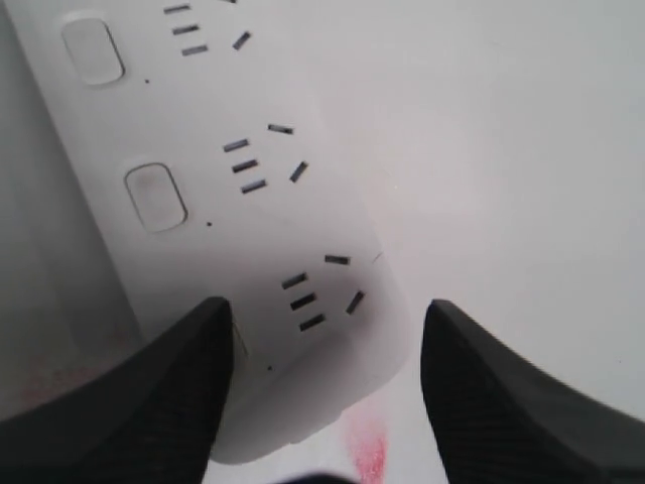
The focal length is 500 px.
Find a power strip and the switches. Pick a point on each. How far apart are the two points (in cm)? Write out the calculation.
Power strip: pixel (303, 253), depth ≈ 14.3 cm
Switches: pixel (156, 197), depth ≈ 13.2 cm
Difference in the image plane ≈ 4.2 cm
Depth difference = 14.3 - 13.2 = 1.1 cm
Total distance = √(difference in the image plane² + depth difference²) = √(4.2² + 1.1²) = 4.3 cm
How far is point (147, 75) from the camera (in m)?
0.136
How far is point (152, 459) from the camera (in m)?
0.069
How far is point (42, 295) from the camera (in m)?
0.145
